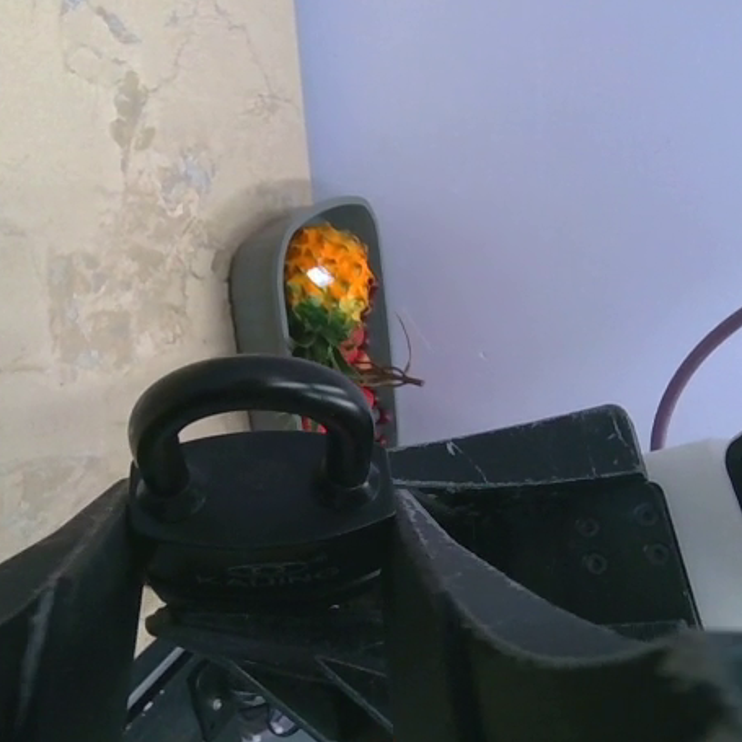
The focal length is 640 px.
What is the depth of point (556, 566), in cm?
16.9
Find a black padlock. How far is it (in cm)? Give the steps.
Location: (247, 521)
Opposite edges: (130, 484), (389, 479)
Size in pixels = sqrt((389 - 130)**2 + (484 - 479)**2) = 259 px
True size ~ 5.0 cm
Distance from the camera = focal length * true size / size in pixels = 640 * 5.0 / 259 = 12.4 cm
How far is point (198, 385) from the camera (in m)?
0.10
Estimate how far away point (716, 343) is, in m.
0.63
